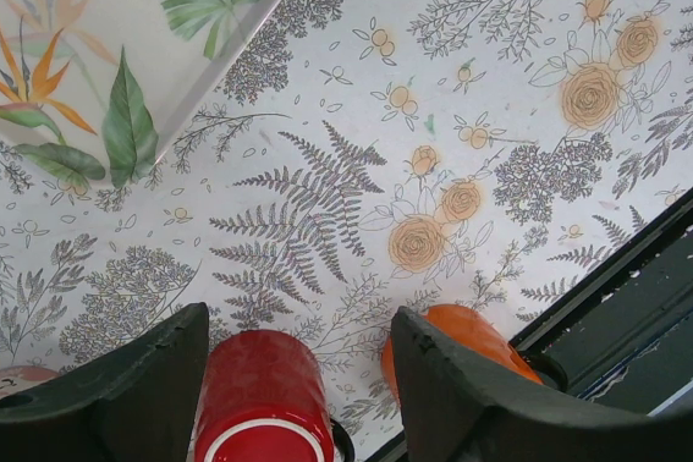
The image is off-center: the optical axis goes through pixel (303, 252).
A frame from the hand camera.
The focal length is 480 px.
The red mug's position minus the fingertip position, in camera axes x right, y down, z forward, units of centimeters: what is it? [-1.8, 8.4, 11.7]
